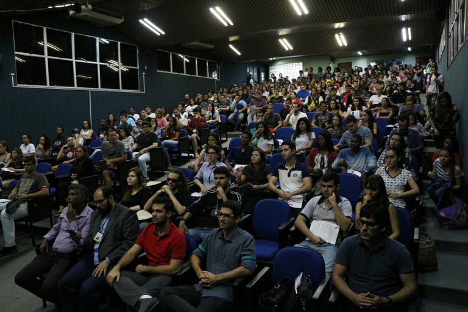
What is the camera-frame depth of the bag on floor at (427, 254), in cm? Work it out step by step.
Edges: (424, 232), (424, 272)
Actual span across the line of sight ≈ 34.3 cm
Span in the image = 272 - 232 = 40 px
Focal length ≈ 360 px
Depth = focal length × actual span / span in the image = 360 × 34.3 / 40 = 308.7 cm
